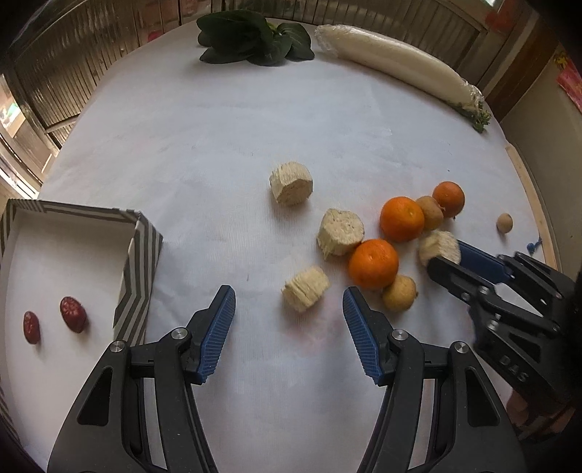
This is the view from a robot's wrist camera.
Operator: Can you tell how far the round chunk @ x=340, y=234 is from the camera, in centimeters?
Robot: about 13.1 cm
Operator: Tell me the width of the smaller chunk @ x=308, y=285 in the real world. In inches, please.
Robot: about 0.7 in
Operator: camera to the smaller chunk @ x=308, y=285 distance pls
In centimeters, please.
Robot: about 11.2 cm
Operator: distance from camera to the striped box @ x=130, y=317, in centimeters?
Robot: about 9.3 cm
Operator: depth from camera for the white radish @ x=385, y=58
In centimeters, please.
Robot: about 22.7 cm
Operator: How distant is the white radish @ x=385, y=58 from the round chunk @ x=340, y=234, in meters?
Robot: about 0.300 m
